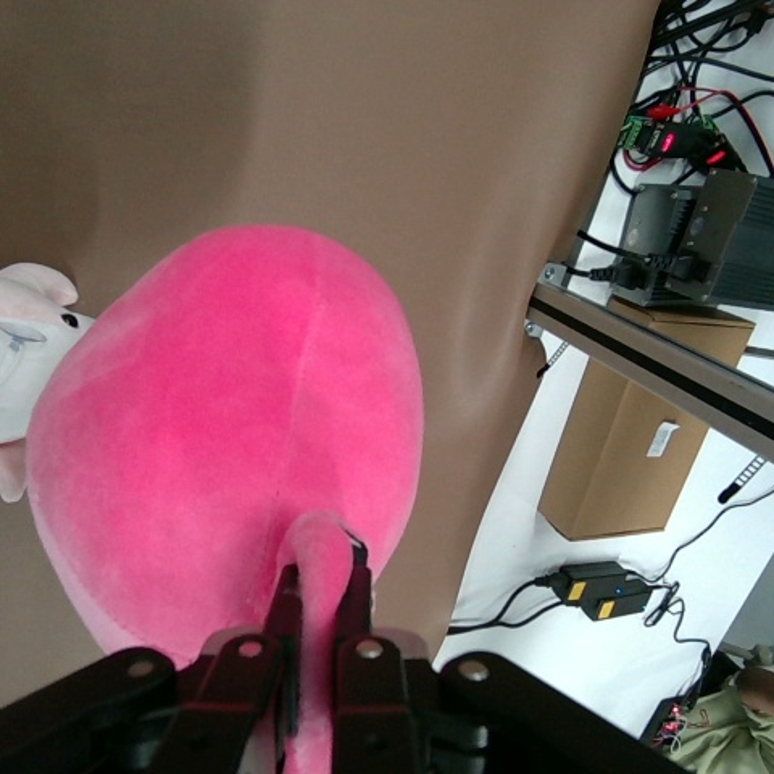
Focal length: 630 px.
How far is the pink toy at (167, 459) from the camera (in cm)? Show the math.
Physical size ≈ 12.3 cm
Endpoints: (32, 417), (400, 533)
Size in the image = √((400 - 32)² + (533 - 417)²) = 386 px
Distance = focal length · physical size / size in the image = 630 · 12.3 / 386 = 20.1 cm
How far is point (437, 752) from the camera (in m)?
0.11
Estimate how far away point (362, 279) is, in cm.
22.8
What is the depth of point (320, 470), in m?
0.18
